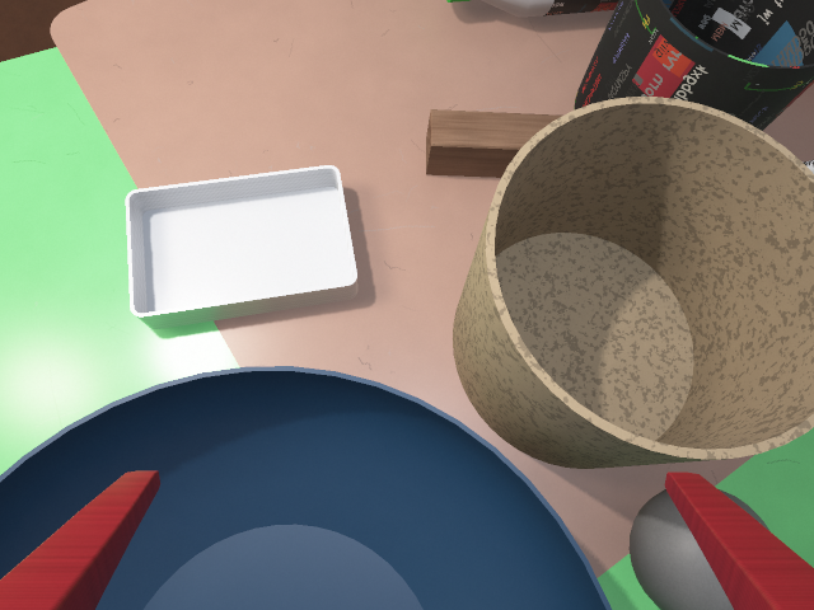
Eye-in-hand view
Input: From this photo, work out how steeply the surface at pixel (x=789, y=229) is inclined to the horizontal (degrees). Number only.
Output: 88
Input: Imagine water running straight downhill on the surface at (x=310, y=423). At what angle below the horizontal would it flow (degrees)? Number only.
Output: 48
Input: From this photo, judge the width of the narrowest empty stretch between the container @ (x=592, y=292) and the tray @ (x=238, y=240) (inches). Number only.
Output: 2
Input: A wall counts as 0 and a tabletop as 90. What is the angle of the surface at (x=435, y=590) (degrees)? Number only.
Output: 62
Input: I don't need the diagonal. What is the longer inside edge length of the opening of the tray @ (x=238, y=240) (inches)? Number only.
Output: 4
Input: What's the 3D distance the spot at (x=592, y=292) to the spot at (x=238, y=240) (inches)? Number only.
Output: 7
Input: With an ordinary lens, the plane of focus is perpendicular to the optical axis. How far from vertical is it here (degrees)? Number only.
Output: 71
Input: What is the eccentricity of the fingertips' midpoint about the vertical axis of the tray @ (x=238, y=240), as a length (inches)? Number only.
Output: 6
